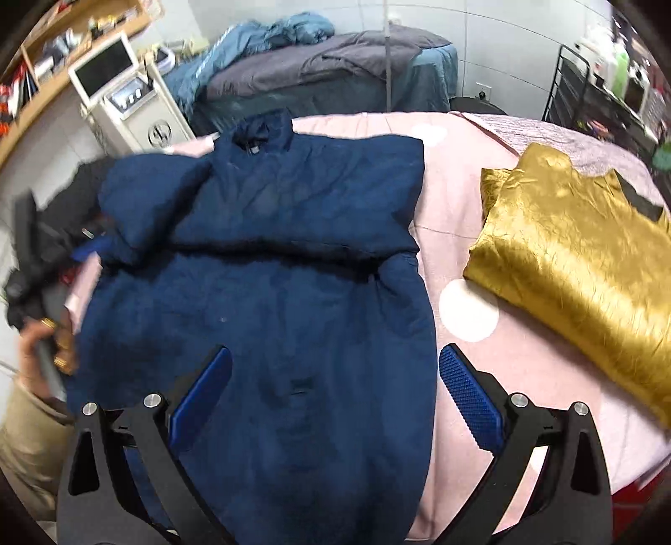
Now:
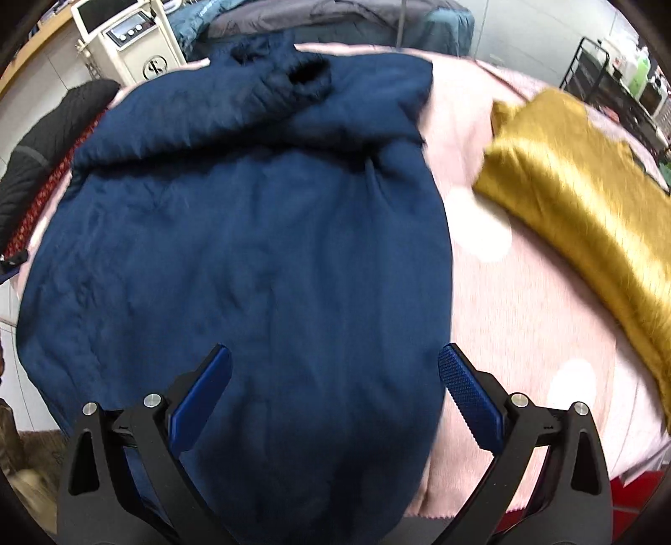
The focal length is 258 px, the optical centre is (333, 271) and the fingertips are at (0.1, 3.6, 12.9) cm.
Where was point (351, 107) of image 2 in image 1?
[352, 221]
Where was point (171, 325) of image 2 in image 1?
[230, 418]
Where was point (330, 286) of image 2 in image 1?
[347, 390]
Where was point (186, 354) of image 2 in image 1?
[243, 438]
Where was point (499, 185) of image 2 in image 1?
[484, 275]
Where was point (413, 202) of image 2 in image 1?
[408, 318]
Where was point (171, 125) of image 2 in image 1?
[191, 234]
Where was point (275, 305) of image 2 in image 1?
[306, 404]
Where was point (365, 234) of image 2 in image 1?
[372, 350]
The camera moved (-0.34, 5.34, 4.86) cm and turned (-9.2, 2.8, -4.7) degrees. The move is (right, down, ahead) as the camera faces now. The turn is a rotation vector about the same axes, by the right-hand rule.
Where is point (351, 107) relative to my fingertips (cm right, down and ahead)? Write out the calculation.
Match in image 1: (352, 221)
Lens distortion: too large to triangulate
Depth by eye ≈ 17.8 cm
Right of the camera ≈ 1.4 cm
Down from the camera ≈ -13.3 cm
From the fingertips = (right, down, depth) - fingertips = (1.4, -13.3, 17.8) - (0.1, 3.6, 12.9) = (1.3, -16.9, 4.9) cm
Is that point where the fingertips would close? no
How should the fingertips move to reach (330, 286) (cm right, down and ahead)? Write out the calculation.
Match in image 1: (347, 390)
Lens distortion: too large to triangulate
Depth by eye ≈ 14.3 cm
Right of the camera = (x - centre x) · depth / focal length = (330 - 333) · 14.3 / 258 = -0.2 cm
Down from the camera = (y - centre y) · depth / focal length = (286 - 271) · 14.3 / 258 = 0.8 cm
From the fingertips = (right, down, depth) - fingertips = (-0.2, 0.8, 14.3) - (0.1, 3.6, 12.9) = (-0.3, -2.8, 1.4) cm
Is that point where the fingertips would close? no
